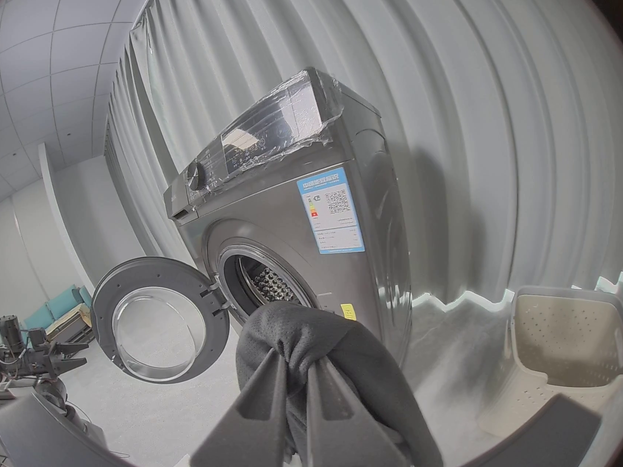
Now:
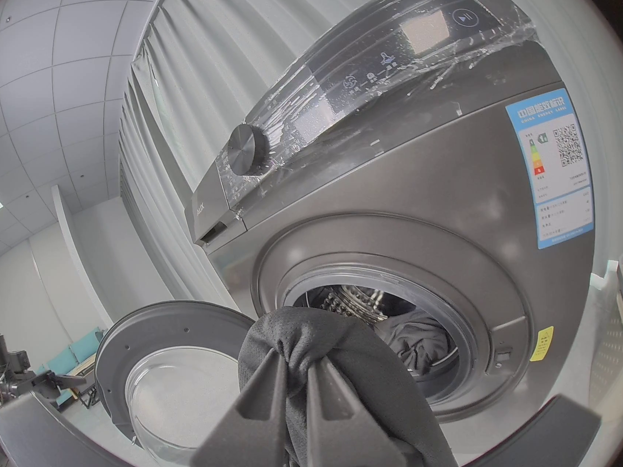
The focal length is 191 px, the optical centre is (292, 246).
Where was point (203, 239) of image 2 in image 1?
[174, 216]
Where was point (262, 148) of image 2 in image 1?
[203, 177]
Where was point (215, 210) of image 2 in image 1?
[181, 202]
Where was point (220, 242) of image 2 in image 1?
[184, 221]
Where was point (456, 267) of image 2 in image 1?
[288, 255]
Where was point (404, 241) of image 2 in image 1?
[265, 238]
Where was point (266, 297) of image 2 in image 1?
[211, 258]
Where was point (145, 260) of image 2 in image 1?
[123, 220]
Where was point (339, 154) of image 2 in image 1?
[234, 191]
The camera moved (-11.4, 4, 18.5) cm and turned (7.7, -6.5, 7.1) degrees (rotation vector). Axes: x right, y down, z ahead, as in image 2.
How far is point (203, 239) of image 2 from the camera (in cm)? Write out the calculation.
In image 1: (174, 216)
Lens distortion: too large to triangulate
Depth ~ 39.4 cm
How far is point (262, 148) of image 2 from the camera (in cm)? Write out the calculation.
In image 1: (203, 177)
Lens distortion: too large to triangulate
Depth ~ 19.0 cm
